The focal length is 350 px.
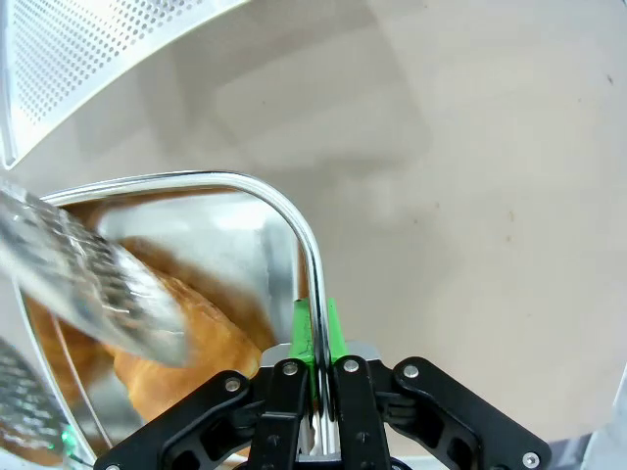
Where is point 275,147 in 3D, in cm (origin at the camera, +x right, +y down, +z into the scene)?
(-3.7, -9.2, 33.4)

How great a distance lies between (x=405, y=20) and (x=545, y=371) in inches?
16.63

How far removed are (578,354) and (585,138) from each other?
0.839 ft

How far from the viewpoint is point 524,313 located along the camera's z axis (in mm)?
334

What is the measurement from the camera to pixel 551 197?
1.032 ft

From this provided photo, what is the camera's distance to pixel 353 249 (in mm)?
342

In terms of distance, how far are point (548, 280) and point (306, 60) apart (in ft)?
1.124

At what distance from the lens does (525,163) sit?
0.313 meters

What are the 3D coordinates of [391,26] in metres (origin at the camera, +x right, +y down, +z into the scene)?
(0.078, -0.217, 0.306)

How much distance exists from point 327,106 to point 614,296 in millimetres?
406

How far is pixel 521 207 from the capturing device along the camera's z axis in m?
0.320

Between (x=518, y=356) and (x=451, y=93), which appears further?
(x=518, y=356)

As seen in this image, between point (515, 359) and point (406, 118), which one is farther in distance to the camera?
point (515, 359)

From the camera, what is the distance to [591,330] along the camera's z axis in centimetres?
32.8

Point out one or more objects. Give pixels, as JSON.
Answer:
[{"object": "roll", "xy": [217, 348]}]

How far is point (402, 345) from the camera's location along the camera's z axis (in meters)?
0.352

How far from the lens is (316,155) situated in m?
0.332

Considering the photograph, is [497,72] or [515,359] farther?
[515,359]
